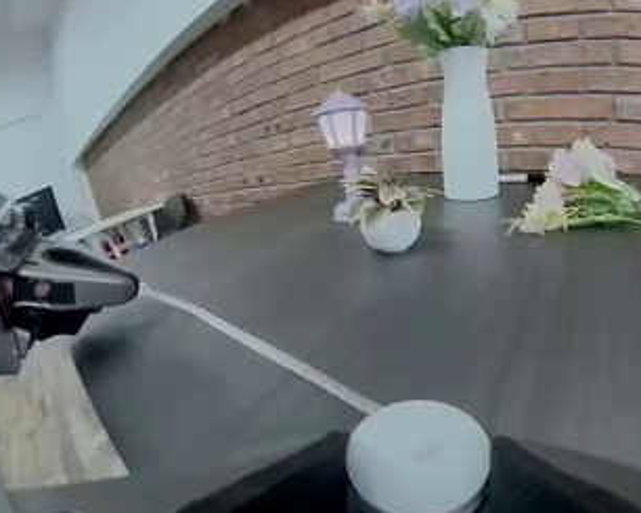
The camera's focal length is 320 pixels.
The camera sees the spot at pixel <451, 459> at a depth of 8 cm.
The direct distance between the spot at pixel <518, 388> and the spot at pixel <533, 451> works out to 3 cm.
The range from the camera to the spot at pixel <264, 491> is 7 cm.
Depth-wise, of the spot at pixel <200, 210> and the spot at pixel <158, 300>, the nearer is the spot at pixel <158, 300>.
